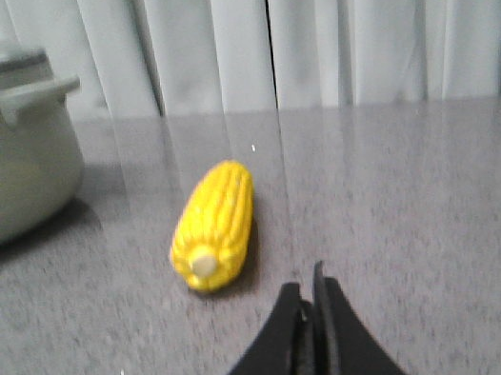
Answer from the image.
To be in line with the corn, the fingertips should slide 2.4 in to the left.
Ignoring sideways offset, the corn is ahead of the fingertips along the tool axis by 6.2 in.
